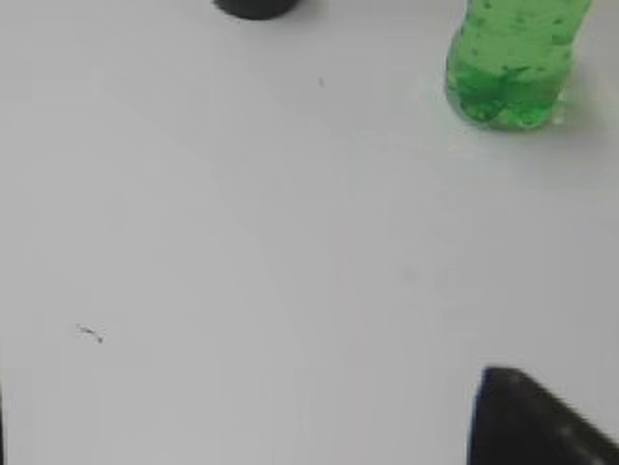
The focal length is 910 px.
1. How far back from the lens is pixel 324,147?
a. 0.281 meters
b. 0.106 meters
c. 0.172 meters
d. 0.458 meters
d
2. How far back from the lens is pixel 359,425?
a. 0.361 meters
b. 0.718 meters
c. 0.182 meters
a
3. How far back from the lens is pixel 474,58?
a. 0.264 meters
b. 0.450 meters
b
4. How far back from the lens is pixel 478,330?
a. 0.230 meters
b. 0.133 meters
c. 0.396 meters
c
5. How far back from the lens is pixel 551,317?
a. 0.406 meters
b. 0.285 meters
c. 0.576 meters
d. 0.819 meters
a
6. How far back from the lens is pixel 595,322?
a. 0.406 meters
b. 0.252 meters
a
